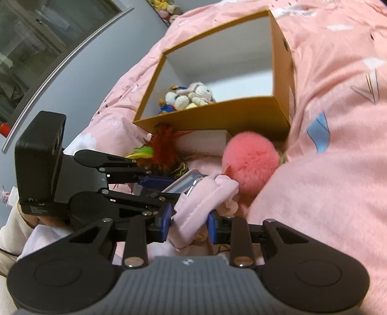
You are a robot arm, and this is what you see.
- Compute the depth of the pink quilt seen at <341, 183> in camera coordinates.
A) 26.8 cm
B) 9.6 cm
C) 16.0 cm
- B) 9.6 cm
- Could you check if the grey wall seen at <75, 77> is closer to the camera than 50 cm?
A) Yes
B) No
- B) No
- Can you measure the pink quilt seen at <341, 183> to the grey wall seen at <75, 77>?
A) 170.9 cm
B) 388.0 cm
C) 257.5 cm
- A) 170.9 cm
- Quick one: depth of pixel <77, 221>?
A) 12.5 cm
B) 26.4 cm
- A) 12.5 cm
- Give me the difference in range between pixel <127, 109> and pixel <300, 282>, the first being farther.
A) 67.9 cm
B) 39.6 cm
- B) 39.6 cm
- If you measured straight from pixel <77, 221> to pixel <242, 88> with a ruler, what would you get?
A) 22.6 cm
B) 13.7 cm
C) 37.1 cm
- C) 37.1 cm
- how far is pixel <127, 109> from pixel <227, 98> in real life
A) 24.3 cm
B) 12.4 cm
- A) 24.3 cm
